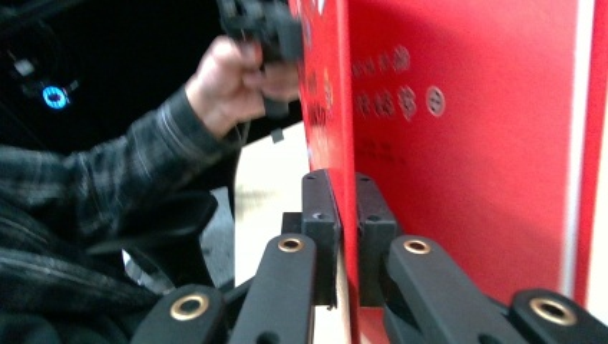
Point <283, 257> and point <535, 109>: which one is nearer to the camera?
point <283, 257>
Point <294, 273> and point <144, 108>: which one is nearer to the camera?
point <294, 273>
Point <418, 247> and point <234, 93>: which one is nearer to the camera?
point <418, 247>
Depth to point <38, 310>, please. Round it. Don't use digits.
thirty centimetres
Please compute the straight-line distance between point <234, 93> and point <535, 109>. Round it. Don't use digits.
twenty-seven centimetres
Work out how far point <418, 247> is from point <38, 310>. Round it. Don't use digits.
thirty-eight centimetres
